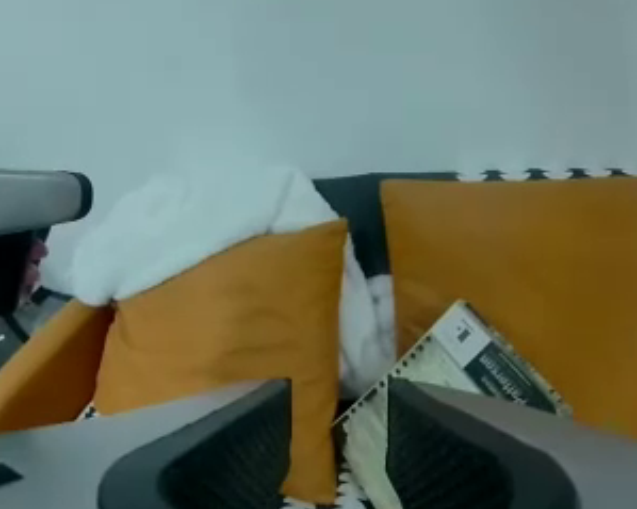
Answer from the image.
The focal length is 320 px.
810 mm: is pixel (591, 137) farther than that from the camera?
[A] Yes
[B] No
B
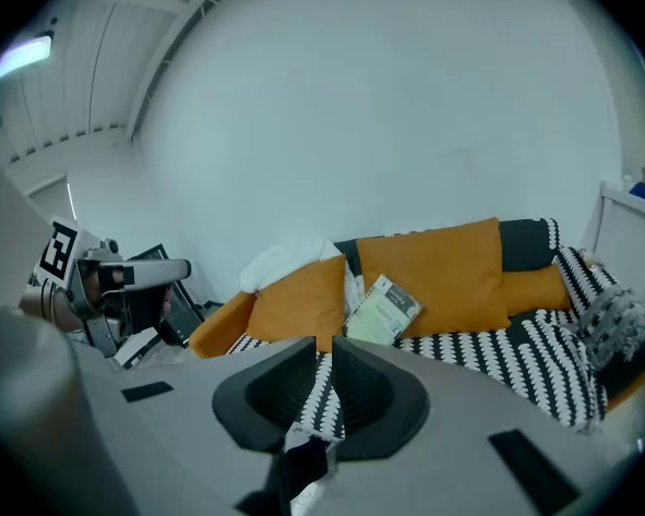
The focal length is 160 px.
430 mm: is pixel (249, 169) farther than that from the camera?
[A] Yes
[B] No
A
